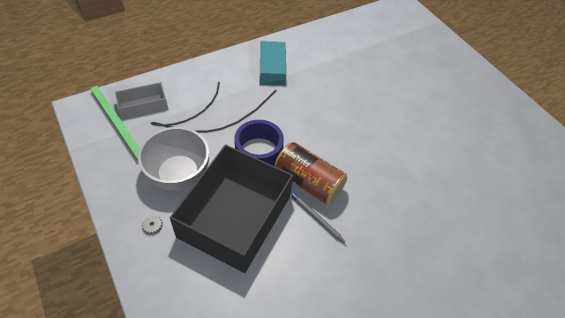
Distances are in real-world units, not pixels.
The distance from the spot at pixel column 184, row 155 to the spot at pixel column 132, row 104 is 17.9 centimetres.
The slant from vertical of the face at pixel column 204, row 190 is 1°.
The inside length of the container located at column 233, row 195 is 16.3 centimetres.
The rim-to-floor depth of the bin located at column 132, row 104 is 3.1 centimetres.
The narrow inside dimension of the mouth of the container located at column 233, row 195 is 13.1 centimetres.
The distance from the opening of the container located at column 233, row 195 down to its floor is 6.9 centimetres.
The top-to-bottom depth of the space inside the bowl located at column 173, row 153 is 5.5 centimetres.
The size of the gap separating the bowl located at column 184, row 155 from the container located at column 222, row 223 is 1.1 centimetres.
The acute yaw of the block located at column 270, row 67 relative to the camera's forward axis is 5°.
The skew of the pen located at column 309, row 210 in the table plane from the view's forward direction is 48°.
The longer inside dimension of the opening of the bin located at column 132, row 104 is 8.9 centimetres.
